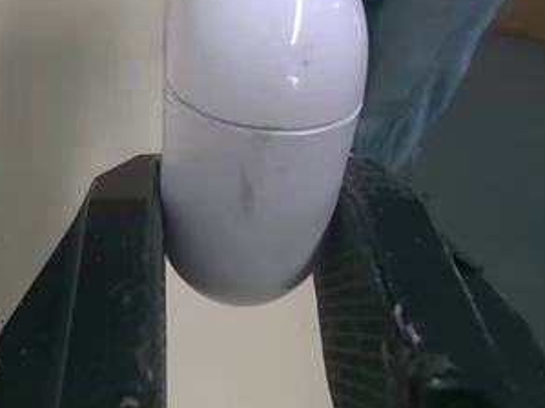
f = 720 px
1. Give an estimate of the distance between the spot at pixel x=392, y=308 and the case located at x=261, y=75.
About 24 mm.
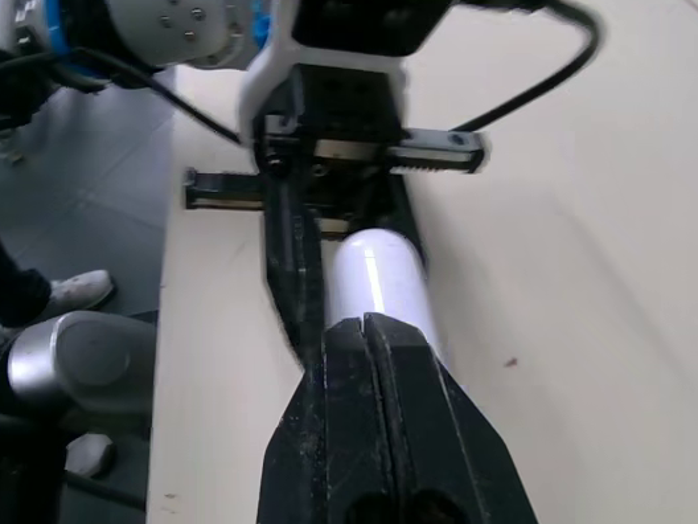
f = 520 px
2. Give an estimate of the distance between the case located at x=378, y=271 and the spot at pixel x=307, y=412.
About 69 mm.
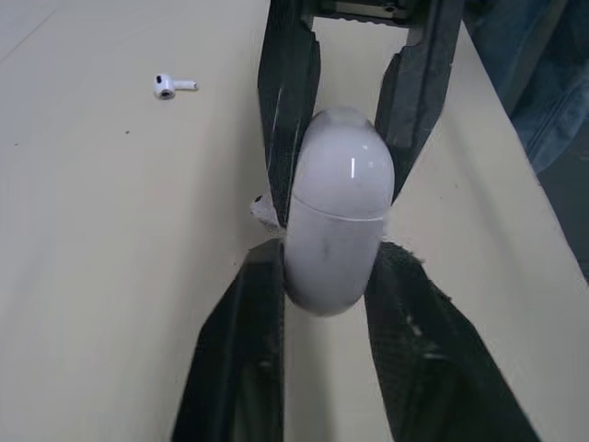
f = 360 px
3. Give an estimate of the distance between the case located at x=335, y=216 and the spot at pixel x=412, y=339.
About 25 mm.
